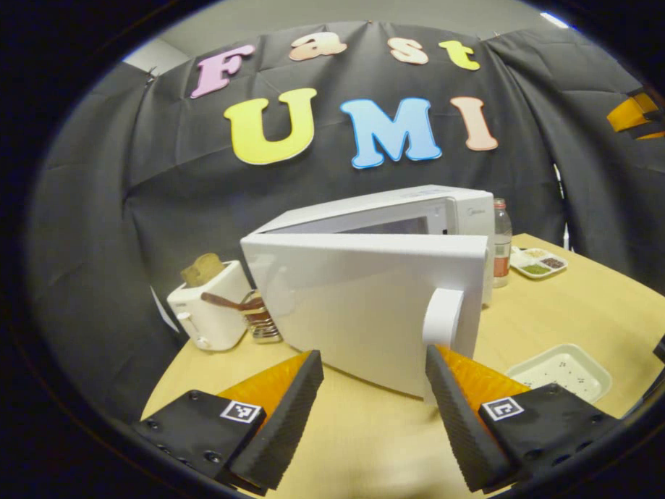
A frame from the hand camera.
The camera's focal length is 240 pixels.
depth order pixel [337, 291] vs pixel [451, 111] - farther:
Pixel [451, 111].
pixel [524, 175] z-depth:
73.1 centimeters.
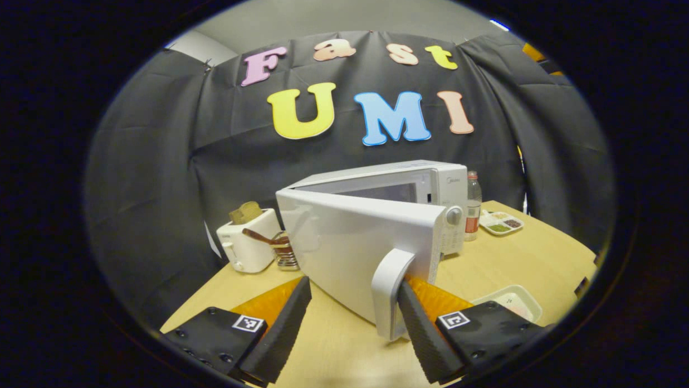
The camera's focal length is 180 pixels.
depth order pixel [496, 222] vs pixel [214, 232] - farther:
Pixel [214, 232].
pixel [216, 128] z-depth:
71.1 centimeters.
